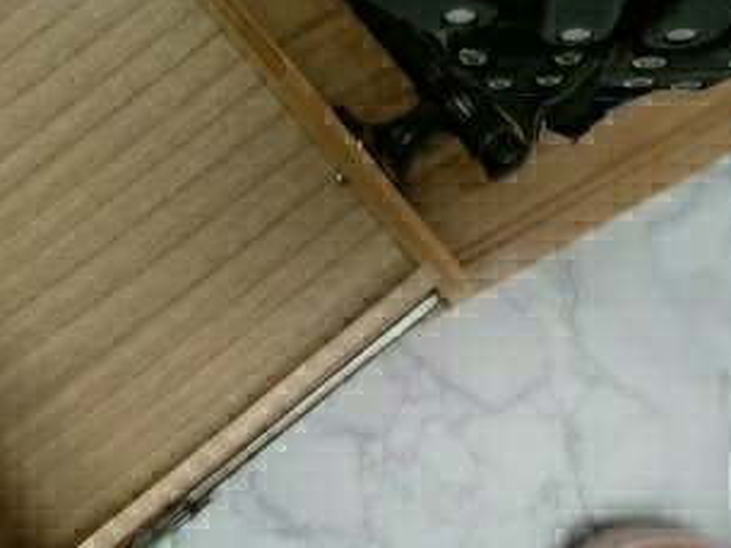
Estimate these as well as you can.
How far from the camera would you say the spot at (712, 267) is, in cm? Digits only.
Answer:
39.0
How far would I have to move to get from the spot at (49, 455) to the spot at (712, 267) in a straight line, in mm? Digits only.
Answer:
365
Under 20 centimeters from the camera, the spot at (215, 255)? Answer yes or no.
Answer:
No
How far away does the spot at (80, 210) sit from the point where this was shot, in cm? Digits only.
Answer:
40.5
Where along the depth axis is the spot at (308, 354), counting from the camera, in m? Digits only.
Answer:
0.387
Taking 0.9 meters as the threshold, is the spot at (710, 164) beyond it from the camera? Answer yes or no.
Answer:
No
